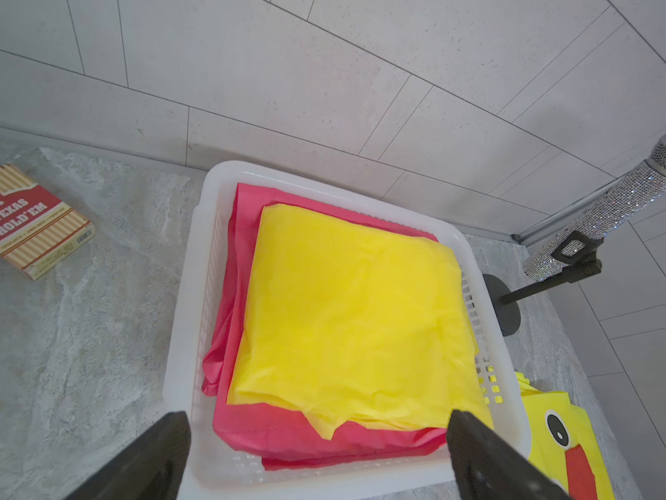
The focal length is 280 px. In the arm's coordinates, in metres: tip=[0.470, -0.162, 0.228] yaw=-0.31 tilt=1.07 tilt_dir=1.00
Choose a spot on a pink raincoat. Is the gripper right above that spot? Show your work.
Pink raincoat: pixel (277, 436)
Where the gripper would land: (241, 428)
Gap right in the image ≈ 0.027 m
Gap up in the image ≈ -0.005 m
Image right, in the arm's axes = (cos(yaw), sin(yaw)) = (cos(-0.31), sin(-0.31)) = (0.952, -0.305)
Image up, in the arm's axes = (-sin(yaw), cos(yaw)) = (0.305, 0.952)
Move = gap right × image right + gap up × image up = 0.027 × (0.952, -0.305) + (-0.005) × (0.305, 0.952) = (0.024, -0.013) m
New position = tip + move = (0.470, -0.162) + (0.024, -0.013) = (0.494, -0.175) m
Length of the move = √(0.024² + (-0.013)²) = 0.027 m
Lined up (within 0.02 m)? 0.027 ≥ 0.02, so no
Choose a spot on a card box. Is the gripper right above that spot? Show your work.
Card box: pixel (13, 221)
Where the gripper would land: (241, 428)
Gap right in the image ≈ -0.211 m
Gap up in the image ≈ 0.149 m
Image right, in the arm's axes = (cos(yaw), sin(yaw)) = (cos(-0.31), sin(-0.31)) = (0.952, -0.305)
Image up, in the arm's axes = (-sin(yaw), cos(yaw)) = (0.305, 0.952)
Move = gap right × image right + gap up × image up = -0.211 × (0.952, -0.305) + 0.149 × (0.305, 0.952) = (-0.155, 0.206) m
New position = tip + move = (0.470, -0.162) + (-0.155, 0.206) = (0.315, 0.044) m
Length of the move = √((-0.155)² + 0.206²) = 0.258 m
Lined up (within 0.02 m)? 0.258 ≥ 0.02, so no
